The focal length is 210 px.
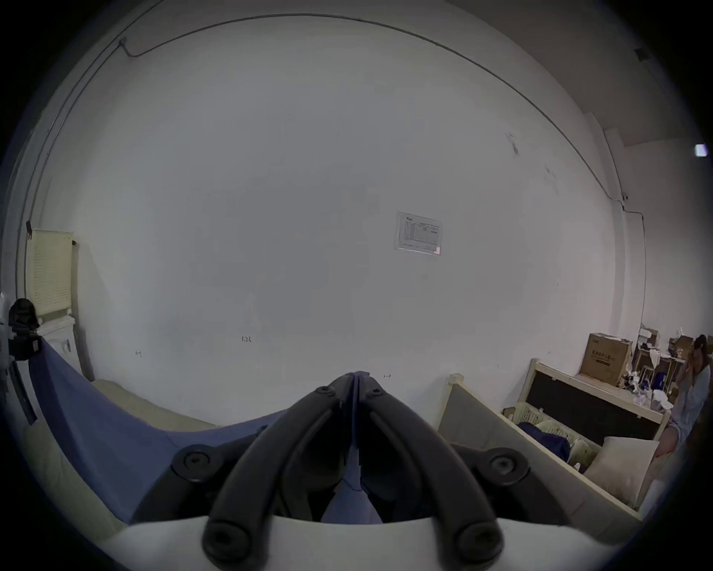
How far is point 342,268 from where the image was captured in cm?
80.6

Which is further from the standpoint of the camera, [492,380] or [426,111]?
[492,380]

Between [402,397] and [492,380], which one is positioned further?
[492,380]

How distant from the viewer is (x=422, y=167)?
0.843 meters

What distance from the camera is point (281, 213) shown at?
74.1 cm

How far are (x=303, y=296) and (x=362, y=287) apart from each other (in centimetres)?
23.1

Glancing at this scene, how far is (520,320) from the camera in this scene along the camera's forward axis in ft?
3.457

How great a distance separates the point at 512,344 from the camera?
1055 mm

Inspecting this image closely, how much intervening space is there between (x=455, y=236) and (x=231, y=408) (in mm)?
1302

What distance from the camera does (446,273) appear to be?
0.903 m

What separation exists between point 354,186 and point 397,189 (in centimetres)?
19.0

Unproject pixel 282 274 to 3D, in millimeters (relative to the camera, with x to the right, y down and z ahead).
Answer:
(-278, -42, 761)

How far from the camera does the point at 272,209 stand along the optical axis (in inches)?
28.79

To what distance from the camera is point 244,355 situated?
0.747m

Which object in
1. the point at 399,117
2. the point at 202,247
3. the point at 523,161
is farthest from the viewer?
the point at 523,161

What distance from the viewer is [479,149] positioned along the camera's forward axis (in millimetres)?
909

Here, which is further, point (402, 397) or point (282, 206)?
point (402, 397)

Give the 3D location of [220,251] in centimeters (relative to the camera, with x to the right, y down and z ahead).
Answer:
(-52.7, -13.2, 70.0)

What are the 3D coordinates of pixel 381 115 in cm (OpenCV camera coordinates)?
(12.0, -80.5, 78.5)

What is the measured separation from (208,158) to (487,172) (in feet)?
4.585

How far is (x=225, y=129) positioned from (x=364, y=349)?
1.148m

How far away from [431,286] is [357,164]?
613 mm

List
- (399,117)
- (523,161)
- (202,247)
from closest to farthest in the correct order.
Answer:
(202,247)
(399,117)
(523,161)
